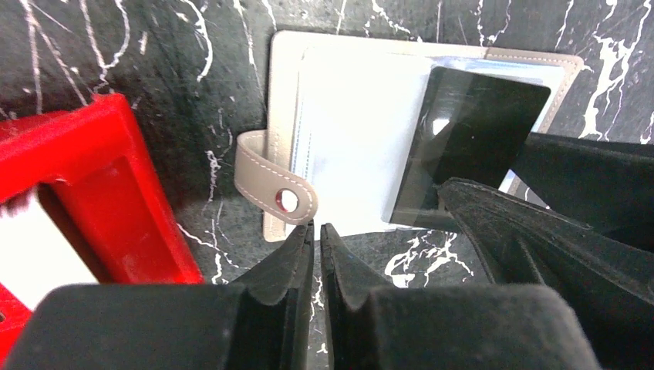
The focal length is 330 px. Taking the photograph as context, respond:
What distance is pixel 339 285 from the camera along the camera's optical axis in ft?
0.256

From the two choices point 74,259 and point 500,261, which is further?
point 500,261

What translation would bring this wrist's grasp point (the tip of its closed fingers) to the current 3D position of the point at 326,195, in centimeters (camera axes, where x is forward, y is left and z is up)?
(2.1, -0.5, 1.4)

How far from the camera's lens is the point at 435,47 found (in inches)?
5.73

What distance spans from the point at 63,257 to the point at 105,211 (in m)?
0.016

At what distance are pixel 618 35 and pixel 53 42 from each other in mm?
254

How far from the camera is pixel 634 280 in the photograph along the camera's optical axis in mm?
93

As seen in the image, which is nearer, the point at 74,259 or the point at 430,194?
the point at 74,259

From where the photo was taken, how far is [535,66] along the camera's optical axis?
167 mm

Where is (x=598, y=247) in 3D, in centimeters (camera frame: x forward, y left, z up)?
(10.4, -8.7, -1.9)

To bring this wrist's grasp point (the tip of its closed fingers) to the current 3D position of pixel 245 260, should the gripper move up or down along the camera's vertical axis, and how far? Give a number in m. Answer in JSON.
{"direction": "down", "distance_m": 0.023}

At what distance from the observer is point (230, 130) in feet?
0.464

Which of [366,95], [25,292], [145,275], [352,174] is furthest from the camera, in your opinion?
[352,174]

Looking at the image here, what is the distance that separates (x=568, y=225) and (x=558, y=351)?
0.105m

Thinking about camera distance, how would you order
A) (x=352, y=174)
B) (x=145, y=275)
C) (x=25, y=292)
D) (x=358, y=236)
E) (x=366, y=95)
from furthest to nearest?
(x=358, y=236) > (x=352, y=174) > (x=366, y=95) > (x=145, y=275) > (x=25, y=292)

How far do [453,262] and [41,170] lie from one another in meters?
0.246

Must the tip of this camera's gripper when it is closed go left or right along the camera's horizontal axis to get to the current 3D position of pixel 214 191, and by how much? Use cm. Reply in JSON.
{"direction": "left", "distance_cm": 4.7}

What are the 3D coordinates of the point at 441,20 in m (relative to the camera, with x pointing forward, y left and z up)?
(0.141, -0.051, 0.072)

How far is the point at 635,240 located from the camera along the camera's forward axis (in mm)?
141

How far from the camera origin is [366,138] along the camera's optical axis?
6.14 inches

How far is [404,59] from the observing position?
5.56 inches

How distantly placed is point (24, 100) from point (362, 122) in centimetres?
12.7

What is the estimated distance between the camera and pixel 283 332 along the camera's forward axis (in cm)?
5.2

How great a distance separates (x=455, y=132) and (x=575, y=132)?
111mm

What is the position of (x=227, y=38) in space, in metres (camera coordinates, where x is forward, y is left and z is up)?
(0.121, 0.034, 0.055)

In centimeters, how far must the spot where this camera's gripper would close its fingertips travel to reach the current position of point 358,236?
5.8

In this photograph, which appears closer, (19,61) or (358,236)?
(19,61)
